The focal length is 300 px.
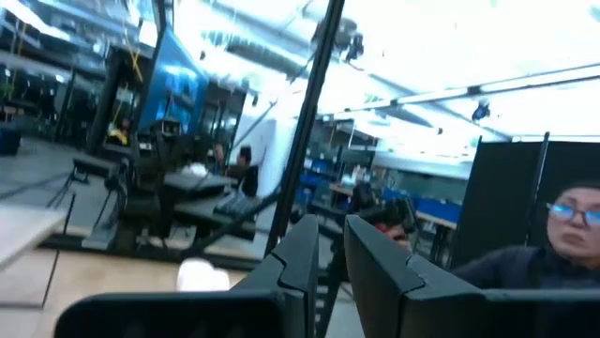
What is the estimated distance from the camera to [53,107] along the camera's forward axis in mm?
3785

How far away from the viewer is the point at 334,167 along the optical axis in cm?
457.0

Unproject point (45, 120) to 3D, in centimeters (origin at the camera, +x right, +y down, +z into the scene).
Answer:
(-324.7, -64.7, 378.5)

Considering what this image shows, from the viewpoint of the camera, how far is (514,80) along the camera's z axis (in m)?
3.35

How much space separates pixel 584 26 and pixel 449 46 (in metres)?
1.05

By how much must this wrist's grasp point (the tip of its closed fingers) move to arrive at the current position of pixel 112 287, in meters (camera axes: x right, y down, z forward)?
(-0.368, 0.199, 0.457)

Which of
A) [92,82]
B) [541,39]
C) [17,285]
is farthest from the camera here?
[92,82]

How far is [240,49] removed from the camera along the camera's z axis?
3728 millimetres

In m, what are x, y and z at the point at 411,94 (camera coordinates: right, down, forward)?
(1.477, -1.053, 4.107)

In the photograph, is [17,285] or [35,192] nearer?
[17,285]

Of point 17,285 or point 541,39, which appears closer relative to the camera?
point 17,285

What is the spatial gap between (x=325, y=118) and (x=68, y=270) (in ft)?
13.69

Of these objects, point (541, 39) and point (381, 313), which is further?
point (541, 39)

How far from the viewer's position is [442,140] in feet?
13.97

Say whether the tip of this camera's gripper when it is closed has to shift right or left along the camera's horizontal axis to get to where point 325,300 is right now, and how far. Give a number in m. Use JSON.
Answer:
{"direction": "right", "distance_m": 0.066}

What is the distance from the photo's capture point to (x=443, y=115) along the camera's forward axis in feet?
13.89

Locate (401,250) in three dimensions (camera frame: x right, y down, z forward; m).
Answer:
(0.025, 0.020, 0.076)

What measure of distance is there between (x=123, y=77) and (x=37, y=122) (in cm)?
323.8

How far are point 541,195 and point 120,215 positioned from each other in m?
1.73

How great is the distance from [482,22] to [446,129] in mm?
1659

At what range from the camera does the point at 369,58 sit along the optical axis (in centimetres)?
365.6

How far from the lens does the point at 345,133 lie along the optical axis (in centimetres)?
455.2

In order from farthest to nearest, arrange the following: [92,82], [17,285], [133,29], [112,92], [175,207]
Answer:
[92,82] > [133,29] > [112,92] > [175,207] > [17,285]

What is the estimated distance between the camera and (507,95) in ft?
11.46

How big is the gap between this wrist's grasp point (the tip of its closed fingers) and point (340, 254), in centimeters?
97.6

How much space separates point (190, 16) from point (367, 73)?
2.24 m

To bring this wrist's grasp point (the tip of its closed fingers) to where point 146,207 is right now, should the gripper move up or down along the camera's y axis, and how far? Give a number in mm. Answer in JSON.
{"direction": "down", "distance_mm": 65}
